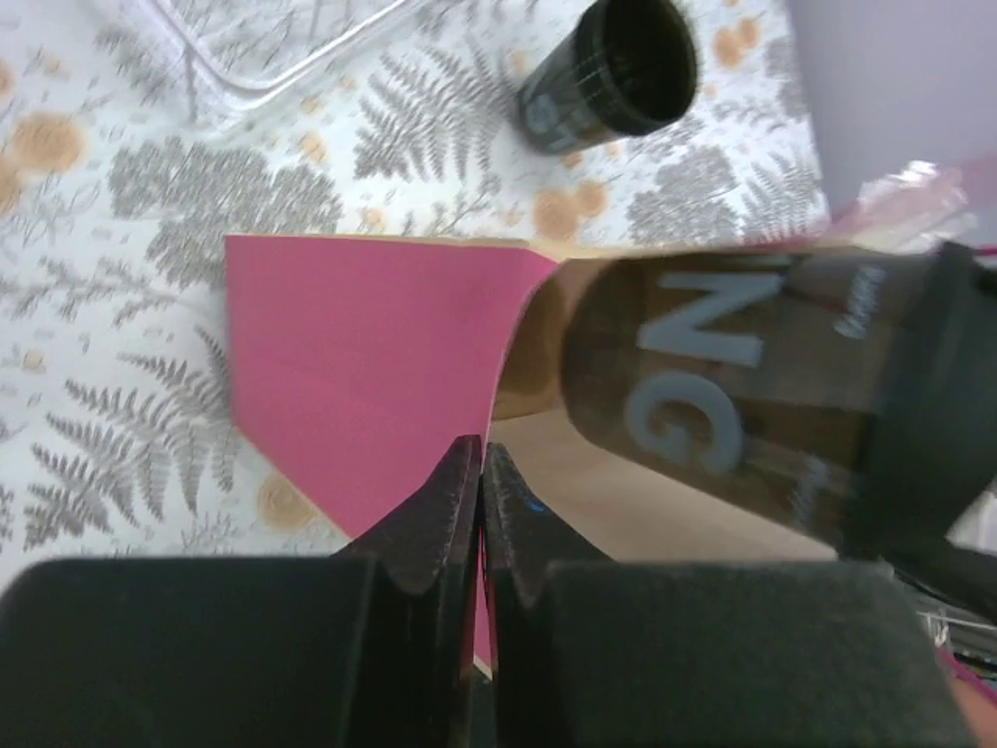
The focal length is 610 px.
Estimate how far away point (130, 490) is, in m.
0.34
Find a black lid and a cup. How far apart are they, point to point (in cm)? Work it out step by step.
Black lid: at (932, 444), depth: about 13.0 cm
Cup: at (642, 38), depth: about 41.2 cm
Gap in the image plane: about 24.7 cm
Depth gap = 41.2 - 13.0 = 28.2 cm
Distance = sqrt(gap in the image plane^2 + depth gap^2) = sqrt(24.7^2 + 28.2^2) = 37.5 cm
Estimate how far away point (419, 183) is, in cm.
42.9
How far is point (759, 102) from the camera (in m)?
0.61
